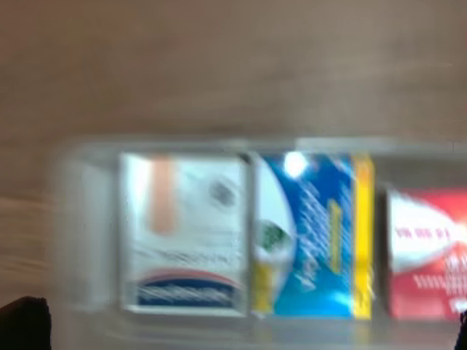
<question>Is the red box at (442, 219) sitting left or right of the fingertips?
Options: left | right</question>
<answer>right</answer>
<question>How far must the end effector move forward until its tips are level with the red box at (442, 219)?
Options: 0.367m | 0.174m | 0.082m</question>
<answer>0.174m</answer>
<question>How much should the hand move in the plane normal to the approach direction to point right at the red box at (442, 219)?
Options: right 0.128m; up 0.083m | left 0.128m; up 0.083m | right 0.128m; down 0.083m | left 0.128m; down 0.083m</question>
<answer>right 0.128m; down 0.083m</answer>
